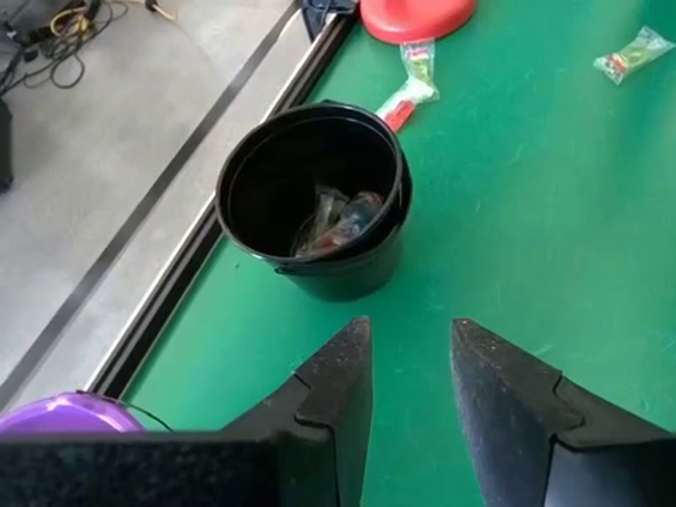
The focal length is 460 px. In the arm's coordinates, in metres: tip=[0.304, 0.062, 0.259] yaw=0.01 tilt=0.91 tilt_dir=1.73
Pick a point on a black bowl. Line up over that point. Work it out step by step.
Black bowl: at (318, 197)
Where the gripper would land: (456, 470)
Gap right in the image ~ -0.108 m
Gap up in the image ~ 0.239 m
Image right, in the arm's axes = (cos(yaw), sin(yaw)) = (cos(0.01), sin(0.01)) = (1.000, 0.010)
Image up, in the arm's axes = (-sin(yaw), cos(yaw)) = (-0.010, 1.000)
Move = gap right * image right + gap up * image up = -0.108 * (1.000, 0.010) + 0.239 * (-0.010, 1.000) = (-0.110, 0.238) m
New position = tip + move = (0.304, 0.062) + (-0.110, 0.238) = (0.194, 0.300) m
Distance to move = sqrt((-0.110)**2 + 0.238**2) = 0.262 m
Lined up before the move (within 0.02 m)? 0.262 >= 0.02, so no
